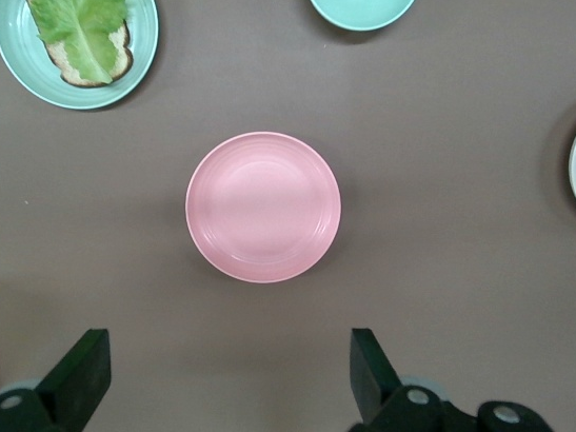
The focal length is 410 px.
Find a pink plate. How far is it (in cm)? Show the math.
Pixel: (264, 195)
Edge pixels: (209, 261), (316, 153)
Size in the image = √((316 - 209)² + (261 - 153)²) = 152 px
True size ≈ 19.7 cm
Depth = focal length × true size / size in the image = 410 × 19.7 / 152 = 53.1 cm
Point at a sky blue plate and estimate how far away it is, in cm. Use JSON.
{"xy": [20, 47], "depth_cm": 50.2}
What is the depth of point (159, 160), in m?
0.54
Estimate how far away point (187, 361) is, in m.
0.58
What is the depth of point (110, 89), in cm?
51.3
